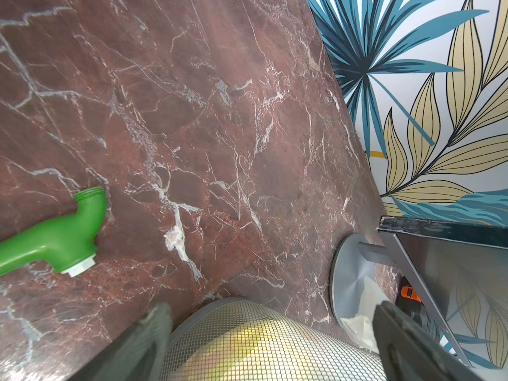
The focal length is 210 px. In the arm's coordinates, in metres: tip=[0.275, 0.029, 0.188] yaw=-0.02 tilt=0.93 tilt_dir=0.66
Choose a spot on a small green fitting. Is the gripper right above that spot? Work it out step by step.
Small green fitting: at (57, 241)
Spot straight below the gripper: (147, 251)
Offset right in the image ≈ -0.065 m
Offset up in the image ≈ 0.020 m
Image right, in the arm's axes = (cos(yaw), sin(yaw)) = (cos(-0.02), sin(-0.02)) = (1.000, -0.020)
Image up, in the arm's axes = (-sin(yaw), cos(yaw)) = (0.020, 1.000)
Move = offset right × image right + offset up × image up = -0.065 × (1.000, -0.020) + 0.020 × (0.020, 1.000) = (-0.065, 0.021) m
Goal = tip + move = (0.275, 0.029) + (-0.065, 0.021) = (0.210, 0.050) m
Length of the move = √((-0.065)² + 0.021²) = 0.068 m
Lined up (within 0.02 m)? 0.068 ≥ 0.02, so no
